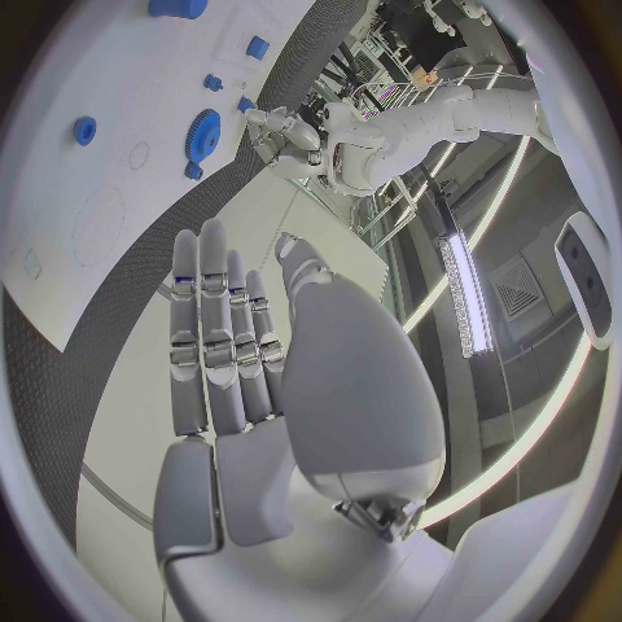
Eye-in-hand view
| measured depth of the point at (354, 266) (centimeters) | 141 |
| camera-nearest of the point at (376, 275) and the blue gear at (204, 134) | blue gear at (204, 134) |
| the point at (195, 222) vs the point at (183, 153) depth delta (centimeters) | 17 |
